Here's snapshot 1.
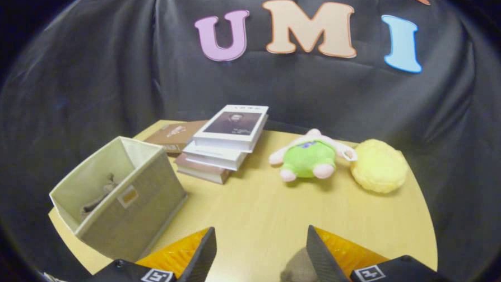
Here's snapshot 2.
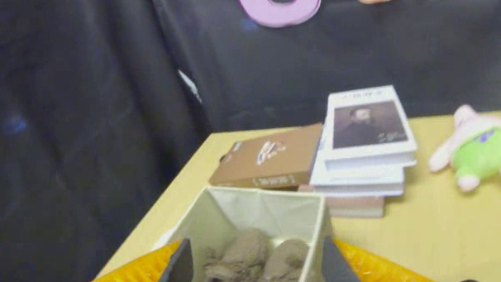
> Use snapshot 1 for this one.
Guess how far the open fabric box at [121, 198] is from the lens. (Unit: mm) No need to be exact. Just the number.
246
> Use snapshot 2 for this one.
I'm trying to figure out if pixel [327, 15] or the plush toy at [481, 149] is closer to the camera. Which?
plush toy at [481, 149]
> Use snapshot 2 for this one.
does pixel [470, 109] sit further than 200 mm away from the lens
yes
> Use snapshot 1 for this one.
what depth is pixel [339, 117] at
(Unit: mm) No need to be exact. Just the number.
759
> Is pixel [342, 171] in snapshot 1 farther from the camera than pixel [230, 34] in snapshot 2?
no
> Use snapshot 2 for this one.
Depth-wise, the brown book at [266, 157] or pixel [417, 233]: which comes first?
pixel [417, 233]
